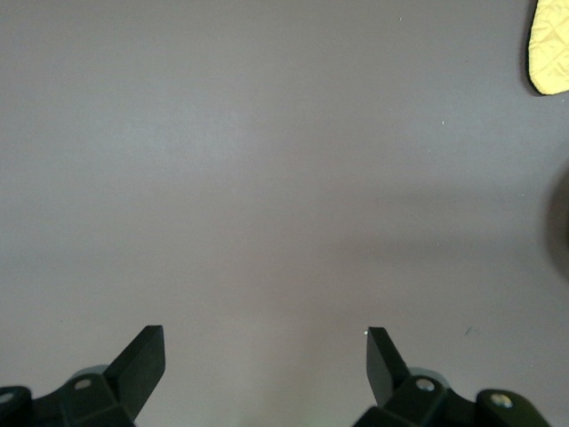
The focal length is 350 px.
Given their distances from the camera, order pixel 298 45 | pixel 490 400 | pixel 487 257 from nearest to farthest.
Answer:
1. pixel 490 400
2. pixel 298 45
3. pixel 487 257

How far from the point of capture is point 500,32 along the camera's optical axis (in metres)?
0.547

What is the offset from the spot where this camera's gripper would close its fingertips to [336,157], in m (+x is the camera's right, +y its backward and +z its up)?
(0.094, -0.423, 0.163)

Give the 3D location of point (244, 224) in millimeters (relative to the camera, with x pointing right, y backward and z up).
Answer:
(-77, -612, -13)

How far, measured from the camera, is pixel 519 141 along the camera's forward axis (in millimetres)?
574

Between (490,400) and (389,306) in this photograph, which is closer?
(490,400)

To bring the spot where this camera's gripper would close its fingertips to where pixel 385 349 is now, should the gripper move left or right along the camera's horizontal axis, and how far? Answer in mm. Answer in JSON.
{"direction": "right", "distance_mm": 47}

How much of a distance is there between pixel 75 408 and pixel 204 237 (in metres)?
0.529

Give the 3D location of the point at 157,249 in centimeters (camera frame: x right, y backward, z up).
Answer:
(-23.5, -62.5, -5.9)

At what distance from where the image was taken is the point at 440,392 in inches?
3.96

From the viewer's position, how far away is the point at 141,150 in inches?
23.47

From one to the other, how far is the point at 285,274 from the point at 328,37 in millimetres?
407

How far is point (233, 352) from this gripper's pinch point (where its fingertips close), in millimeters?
536

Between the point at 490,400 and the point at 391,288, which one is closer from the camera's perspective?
the point at 490,400

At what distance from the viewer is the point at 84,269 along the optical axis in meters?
0.636

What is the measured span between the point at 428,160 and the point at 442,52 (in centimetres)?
17.3

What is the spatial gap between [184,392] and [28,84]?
626mm

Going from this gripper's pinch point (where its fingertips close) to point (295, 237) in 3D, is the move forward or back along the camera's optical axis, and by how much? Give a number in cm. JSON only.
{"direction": "forward", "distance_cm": 44.9}

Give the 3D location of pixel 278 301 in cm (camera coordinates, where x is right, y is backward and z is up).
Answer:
(-1.6, -63.4, -15.4)

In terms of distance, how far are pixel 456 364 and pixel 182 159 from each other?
0.628 meters

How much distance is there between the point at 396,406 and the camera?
0.096 metres

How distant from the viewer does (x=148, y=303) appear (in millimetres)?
644

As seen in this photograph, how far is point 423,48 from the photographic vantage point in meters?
0.555

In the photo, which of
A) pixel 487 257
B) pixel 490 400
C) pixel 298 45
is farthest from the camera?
pixel 487 257

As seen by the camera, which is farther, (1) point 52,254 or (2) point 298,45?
(1) point 52,254

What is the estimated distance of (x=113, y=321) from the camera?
652 mm

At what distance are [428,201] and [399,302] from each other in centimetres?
19.0
